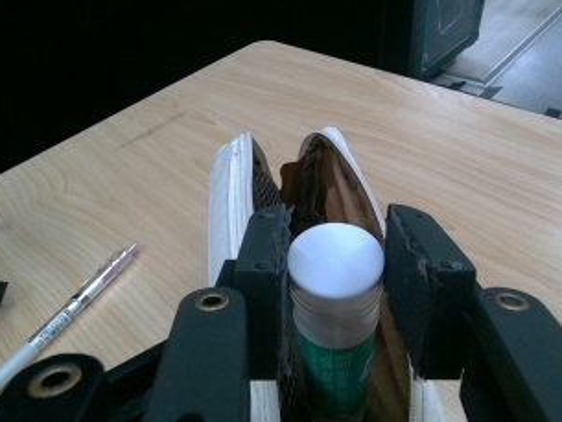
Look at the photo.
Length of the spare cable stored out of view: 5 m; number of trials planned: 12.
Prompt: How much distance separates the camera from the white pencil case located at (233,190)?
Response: 0.19 m

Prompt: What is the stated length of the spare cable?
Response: The stated length of the spare cable is 5 m.

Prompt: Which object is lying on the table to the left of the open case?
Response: A pen is lying on the table to the left of the open case.

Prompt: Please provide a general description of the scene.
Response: A black two-fingered gripper is positioned around a white-capped tube with a green label, above an open white case with a brown interior. The case rests on a light wooden table, and a pen lies to its left. The background is largely dark, with a patch of grey floor visible at the upper right.

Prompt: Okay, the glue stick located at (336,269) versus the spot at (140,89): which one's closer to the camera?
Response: the glue stick located at (336,269)

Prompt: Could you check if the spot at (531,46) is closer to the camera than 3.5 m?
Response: yes

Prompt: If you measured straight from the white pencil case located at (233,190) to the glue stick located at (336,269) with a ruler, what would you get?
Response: 0.10 m

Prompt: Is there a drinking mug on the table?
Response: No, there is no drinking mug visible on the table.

